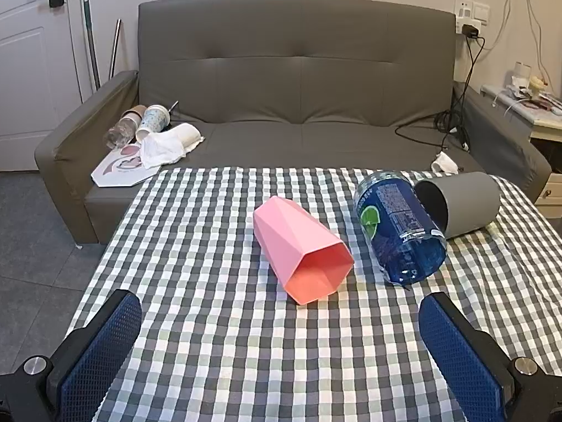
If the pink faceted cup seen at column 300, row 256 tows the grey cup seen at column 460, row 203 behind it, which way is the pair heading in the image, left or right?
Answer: left
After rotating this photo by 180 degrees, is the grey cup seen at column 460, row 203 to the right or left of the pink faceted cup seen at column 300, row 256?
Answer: left
